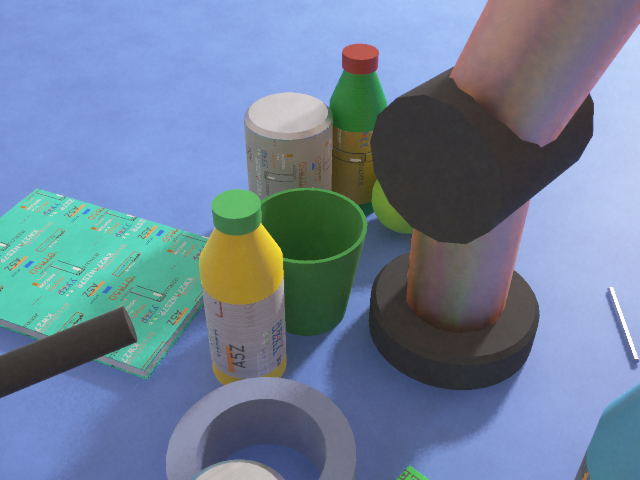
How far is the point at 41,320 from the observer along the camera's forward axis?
21.83 inches

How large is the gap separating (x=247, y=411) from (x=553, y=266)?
30.7 cm

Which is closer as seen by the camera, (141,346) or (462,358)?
(462,358)

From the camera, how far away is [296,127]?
0.584 metres

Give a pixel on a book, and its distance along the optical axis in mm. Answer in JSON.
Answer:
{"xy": [97, 275], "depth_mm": 594}

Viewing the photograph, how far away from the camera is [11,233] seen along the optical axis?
2.081ft

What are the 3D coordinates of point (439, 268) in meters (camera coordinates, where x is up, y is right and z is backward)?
(-0.019, 0.080, -0.485)

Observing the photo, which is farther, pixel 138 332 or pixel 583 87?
pixel 138 332

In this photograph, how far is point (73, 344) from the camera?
395mm

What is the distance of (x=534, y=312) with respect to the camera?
0.531 meters

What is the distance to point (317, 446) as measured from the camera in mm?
454

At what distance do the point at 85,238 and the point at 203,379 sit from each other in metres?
0.188

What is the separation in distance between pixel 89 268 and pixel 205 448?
0.223 m

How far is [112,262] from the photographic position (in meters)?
0.606

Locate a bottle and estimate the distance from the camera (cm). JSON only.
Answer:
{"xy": [243, 291], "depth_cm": 45.4}

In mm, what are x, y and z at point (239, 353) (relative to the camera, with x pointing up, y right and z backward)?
(-77, -54, -491)

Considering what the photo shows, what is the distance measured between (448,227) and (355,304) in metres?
0.167

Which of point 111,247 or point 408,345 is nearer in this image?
point 408,345

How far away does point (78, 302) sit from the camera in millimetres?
570
